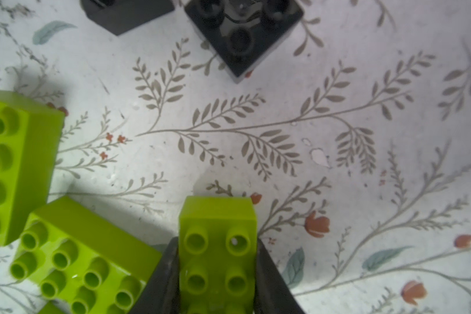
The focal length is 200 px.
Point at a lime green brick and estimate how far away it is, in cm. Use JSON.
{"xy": [217, 240], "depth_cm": 7.9}
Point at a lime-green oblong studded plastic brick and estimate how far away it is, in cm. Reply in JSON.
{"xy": [95, 265], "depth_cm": 8.9}
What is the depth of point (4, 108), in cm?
8.6
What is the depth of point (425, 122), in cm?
9.0
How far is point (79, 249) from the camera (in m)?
0.091
